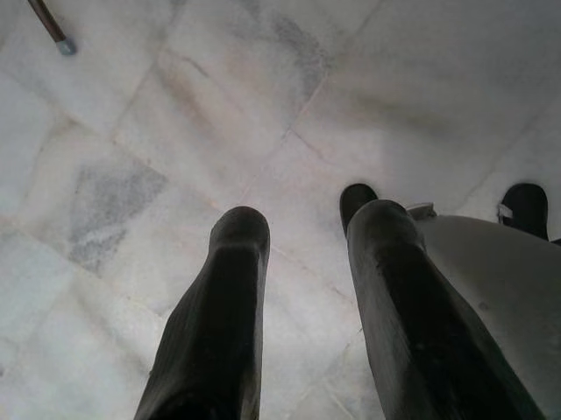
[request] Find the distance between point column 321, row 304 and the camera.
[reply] 24.3 inches
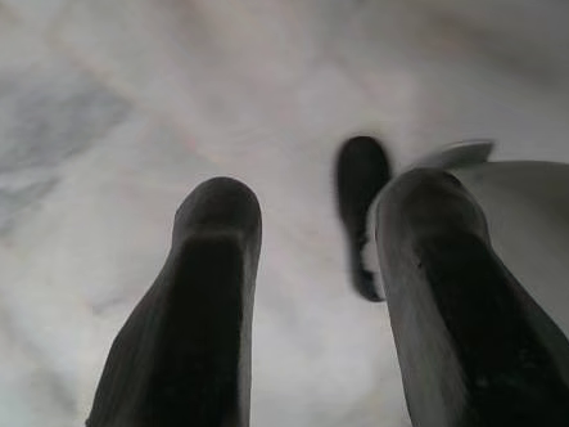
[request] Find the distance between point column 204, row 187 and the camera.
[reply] 3.9 inches
